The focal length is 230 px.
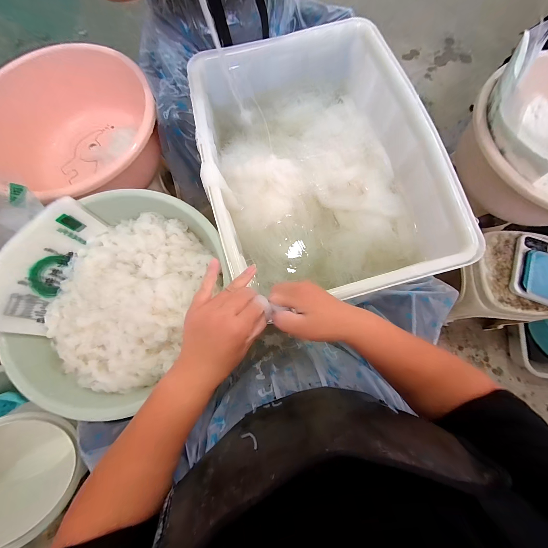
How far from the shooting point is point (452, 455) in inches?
7.92

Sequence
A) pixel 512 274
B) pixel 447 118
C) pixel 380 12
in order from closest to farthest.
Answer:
pixel 512 274 < pixel 447 118 < pixel 380 12

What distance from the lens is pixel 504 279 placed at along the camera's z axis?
61.8 centimetres

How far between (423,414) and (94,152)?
1.051 m

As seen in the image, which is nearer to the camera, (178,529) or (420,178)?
(178,529)

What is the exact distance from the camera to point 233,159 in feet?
2.075

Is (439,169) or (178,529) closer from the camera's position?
(178,529)

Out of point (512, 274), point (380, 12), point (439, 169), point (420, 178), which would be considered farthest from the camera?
point (380, 12)

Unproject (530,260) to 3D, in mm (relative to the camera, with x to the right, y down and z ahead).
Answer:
(671, -35, 608)

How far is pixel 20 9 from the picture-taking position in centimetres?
130.2

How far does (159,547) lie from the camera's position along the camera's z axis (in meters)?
0.199

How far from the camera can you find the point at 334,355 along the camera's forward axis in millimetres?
486

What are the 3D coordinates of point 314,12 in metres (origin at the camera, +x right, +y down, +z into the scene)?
(0.108, -0.707, 0.629)

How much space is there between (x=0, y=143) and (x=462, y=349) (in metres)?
1.497

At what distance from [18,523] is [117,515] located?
0.777 meters

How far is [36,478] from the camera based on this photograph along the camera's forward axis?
0.683 m

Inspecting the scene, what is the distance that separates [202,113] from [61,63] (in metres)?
0.459

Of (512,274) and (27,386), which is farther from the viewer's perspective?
(512,274)

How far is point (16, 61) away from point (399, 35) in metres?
1.556

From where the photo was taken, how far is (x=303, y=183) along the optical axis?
2.047ft

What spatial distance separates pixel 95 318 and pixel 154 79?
23.65 inches

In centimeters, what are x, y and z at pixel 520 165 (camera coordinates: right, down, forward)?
(53.8, -23.6, 50.9)

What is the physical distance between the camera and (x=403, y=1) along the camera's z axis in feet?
3.694
